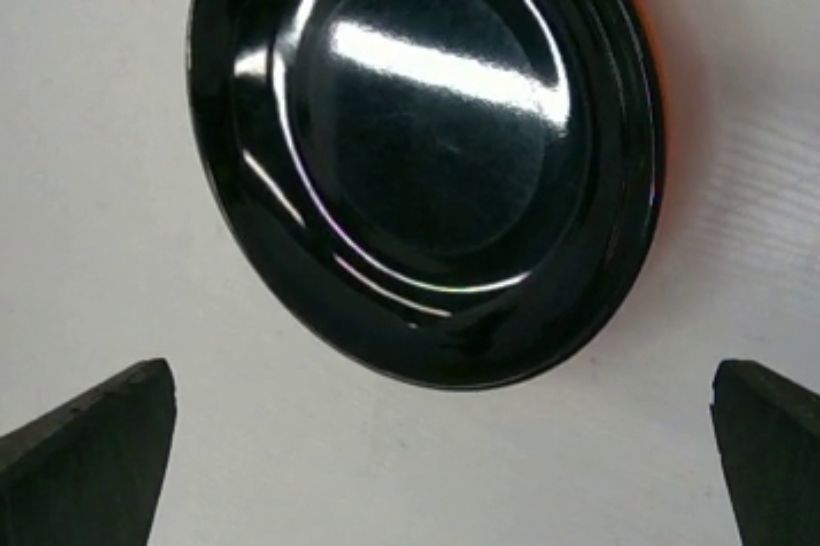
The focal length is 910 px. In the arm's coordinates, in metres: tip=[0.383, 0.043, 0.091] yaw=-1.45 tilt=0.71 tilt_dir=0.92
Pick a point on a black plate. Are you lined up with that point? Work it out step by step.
Black plate: at (426, 86)
Where the gripper would land if lowered straight down: (626, 227)
Gap right in the image ≈ -0.061 m
Gap up in the image ≈ 0.027 m
Image right, in the arm's axes = (cos(yaw), sin(yaw)) = (cos(-1.45), sin(-1.45)) = (0.121, -0.993)
Image up, in the arm's axes = (-sin(yaw), cos(yaw)) = (0.993, 0.121)
Move = gap right × image right + gap up × image up = -0.061 × (0.121, -0.993) + 0.027 × (0.993, 0.121) = (0.019, 0.064) m
New position = tip + move = (0.383, 0.043) + (0.019, 0.064) = (0.402, 0.107) m
Length of the move = √(0.019² + 0.064²) = 0.067 m
Lined up (within 0.02 m)? 0.067 ≥ 0.02, so no
